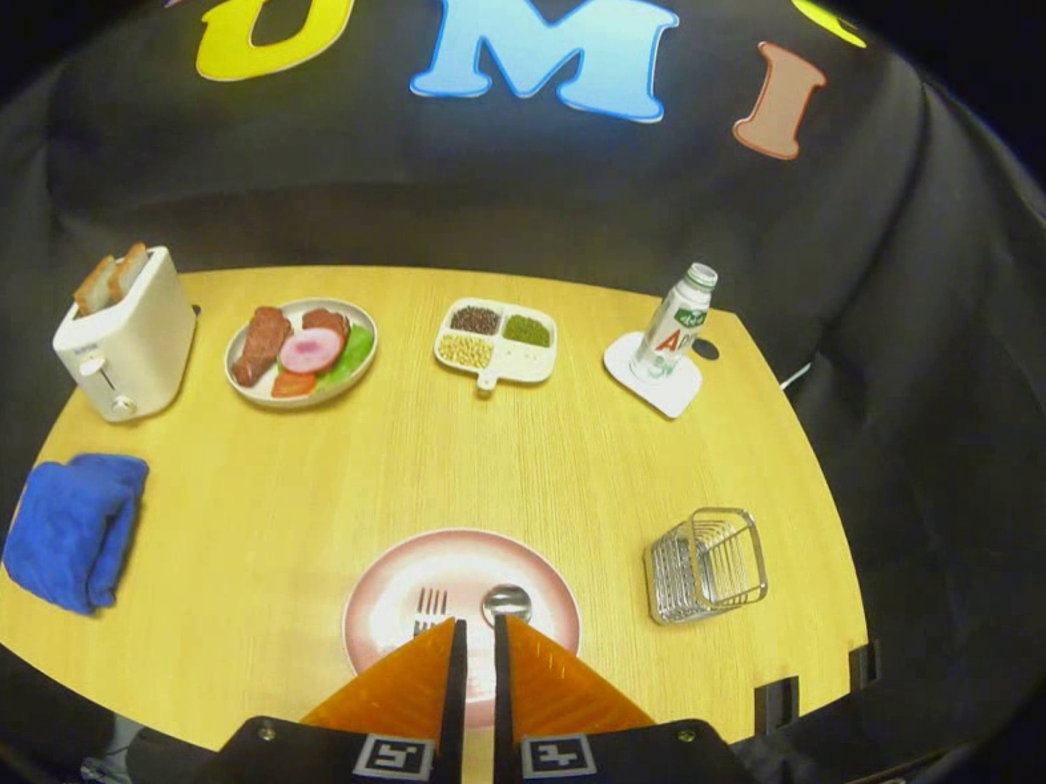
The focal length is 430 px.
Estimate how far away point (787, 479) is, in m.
0.51
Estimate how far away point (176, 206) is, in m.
0.46
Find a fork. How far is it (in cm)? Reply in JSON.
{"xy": [434, 598], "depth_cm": 34.7}
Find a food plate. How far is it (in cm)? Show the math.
Pixel: (517, 362)
Edge pixels: (437, 334), (554, 360)
Size in pixels = √((554 − 437)² + (360 − 334)²) = 120 px
Actual size ≈ 15.6 cm
Depth = focal length × actual size / size in pixels = 430 × 15.6 / 120 = 55.9 cm
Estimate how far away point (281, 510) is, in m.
0.38
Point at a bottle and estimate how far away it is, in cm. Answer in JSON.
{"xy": [676, 322], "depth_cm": 48.4}
